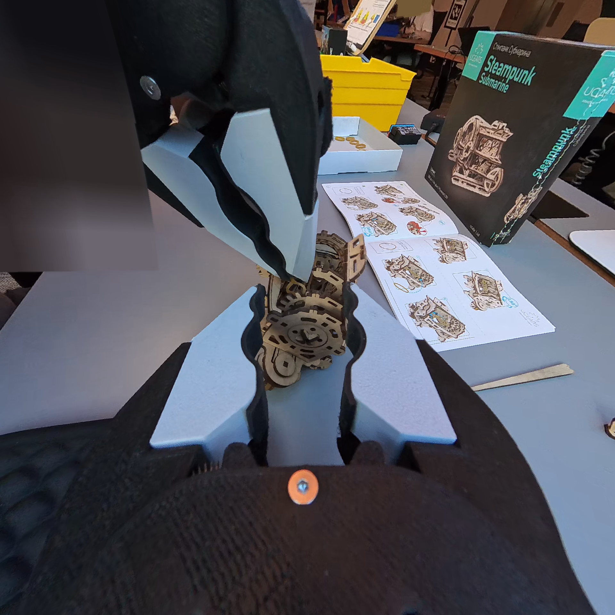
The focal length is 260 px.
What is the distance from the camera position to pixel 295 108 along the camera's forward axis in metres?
0.075

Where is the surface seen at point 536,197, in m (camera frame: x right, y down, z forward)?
(0.241, -0.116, 0.272)

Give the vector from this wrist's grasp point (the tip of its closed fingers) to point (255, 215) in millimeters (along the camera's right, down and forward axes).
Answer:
(-25, -34, -21)

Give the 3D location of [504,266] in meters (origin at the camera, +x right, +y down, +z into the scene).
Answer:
(0.224, -0.047, 0.292)

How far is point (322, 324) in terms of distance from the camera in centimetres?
14.9

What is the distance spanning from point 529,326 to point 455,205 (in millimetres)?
203

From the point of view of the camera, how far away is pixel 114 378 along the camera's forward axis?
180 mm

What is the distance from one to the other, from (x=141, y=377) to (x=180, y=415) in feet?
0.467

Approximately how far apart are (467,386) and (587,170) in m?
2.011

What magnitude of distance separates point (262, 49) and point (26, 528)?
0.673ft

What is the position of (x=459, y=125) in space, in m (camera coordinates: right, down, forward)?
(0.203, -0.243, 0.345)

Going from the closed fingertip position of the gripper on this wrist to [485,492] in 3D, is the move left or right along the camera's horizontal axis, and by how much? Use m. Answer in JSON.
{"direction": "right", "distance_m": 0.038}

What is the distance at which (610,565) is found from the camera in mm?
133

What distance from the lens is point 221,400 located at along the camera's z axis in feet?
0.235

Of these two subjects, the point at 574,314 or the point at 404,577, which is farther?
the point at 574,314

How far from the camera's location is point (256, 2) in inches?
2.29

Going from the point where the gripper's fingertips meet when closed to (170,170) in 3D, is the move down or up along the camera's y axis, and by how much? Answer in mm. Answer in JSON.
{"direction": "up", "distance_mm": 42}

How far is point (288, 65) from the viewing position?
67 millimetres

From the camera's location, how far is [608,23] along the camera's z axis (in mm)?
1309

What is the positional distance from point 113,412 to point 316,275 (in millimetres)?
156

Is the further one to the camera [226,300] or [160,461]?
[226,300]

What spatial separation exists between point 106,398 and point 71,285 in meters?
0.127

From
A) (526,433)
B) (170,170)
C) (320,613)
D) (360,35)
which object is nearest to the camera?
(320,613)

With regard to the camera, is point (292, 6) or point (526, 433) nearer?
point (292, 6)

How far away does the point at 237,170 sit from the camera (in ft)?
0.317

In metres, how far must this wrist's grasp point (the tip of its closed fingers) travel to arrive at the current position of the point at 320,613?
0.129

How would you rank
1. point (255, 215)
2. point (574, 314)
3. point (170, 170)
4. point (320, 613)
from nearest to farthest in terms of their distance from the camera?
1. point (320, 613)
2. point (170, 170)
3. point (255, 215)
4. point (574, 314)
